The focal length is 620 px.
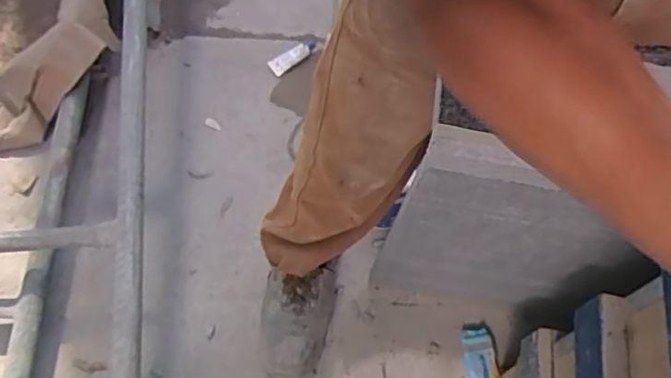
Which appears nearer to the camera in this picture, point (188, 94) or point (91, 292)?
point (91, 292)

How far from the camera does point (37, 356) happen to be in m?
1.010

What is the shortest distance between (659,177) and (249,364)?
2.895 feet

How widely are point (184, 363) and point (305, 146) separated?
1.618 feet

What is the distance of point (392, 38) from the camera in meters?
0.546

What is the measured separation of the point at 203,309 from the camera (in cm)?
109.7

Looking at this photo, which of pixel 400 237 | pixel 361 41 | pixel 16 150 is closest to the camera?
pixel 361 41

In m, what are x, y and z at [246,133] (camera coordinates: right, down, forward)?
(-0.178, -0.111, 1.237)

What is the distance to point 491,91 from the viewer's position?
1.015ft

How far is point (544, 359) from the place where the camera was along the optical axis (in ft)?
2.774

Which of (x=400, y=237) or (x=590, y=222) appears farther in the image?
(x=400, y=237)

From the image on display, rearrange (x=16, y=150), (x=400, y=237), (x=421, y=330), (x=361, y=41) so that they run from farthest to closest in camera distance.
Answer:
1. (x=16, y=150)
2. (x=421, y=330)
3. (x=400, y=237)
4. (x=361, y=41)

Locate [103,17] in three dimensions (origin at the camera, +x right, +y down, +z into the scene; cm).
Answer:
(-44.0, -32.4, 117.3)

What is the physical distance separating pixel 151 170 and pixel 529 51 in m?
0.955

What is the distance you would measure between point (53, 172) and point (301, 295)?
49.8 centimetres

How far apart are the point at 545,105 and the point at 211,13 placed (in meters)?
1.164

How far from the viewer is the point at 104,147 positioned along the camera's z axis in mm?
1201

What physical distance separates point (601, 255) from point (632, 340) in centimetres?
11.5

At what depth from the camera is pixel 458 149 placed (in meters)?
0.398

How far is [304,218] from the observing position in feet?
2.922

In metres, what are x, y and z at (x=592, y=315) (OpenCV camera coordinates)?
(0.282, 0.138, 0.680)

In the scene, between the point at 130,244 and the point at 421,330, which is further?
the point at 421,330

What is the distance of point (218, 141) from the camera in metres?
1.225
